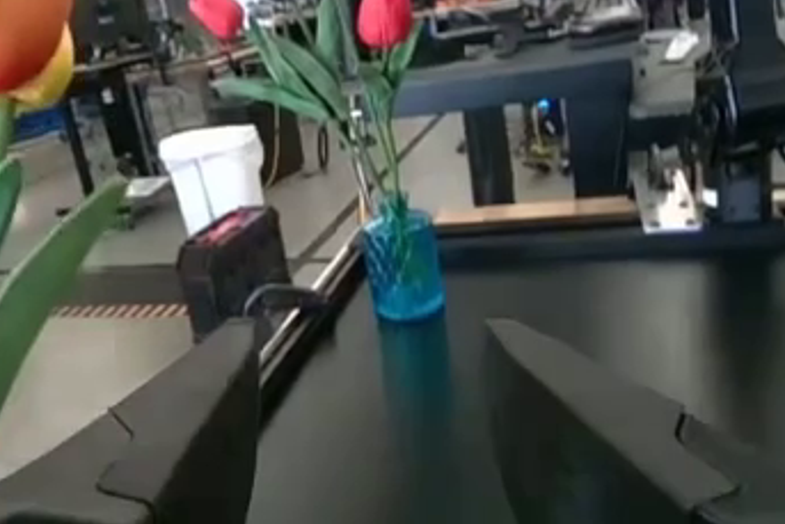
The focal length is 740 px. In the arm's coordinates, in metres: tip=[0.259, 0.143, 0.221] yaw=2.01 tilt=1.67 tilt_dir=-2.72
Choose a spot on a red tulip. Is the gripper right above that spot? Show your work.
Red tulip: at (383, 26)
Spot straight below the gripper: below the image
Gap right in the image ≈ 0.047 m
Gap up in the image ≈ 0.384 m
Image right, in the arm's axes = (cos(yaw), sin(yaw)) = (cos(2.01), sin(2.01)) = (-0.425, 0.905)
Image up, in the arm's axes = (-sin(yaw), cos(yaw)) = (-0.905, -0.425)
Move = gap right × image right + gap up × image up = 0.047 × (-0.425, 0.905) + 0.384 × (-0.905, -0.425) = (-0.367, -0.121) m
New position = tip + move = (0.259, 0.143) + (-0.367, -0.121) = (-0.108, 0.022) m
Distance to move = √((-0.367)² + (-0.121)²) = 0.386 m
Lined up (within 0.02 m)? 0.386 ≥ 0.02, so no
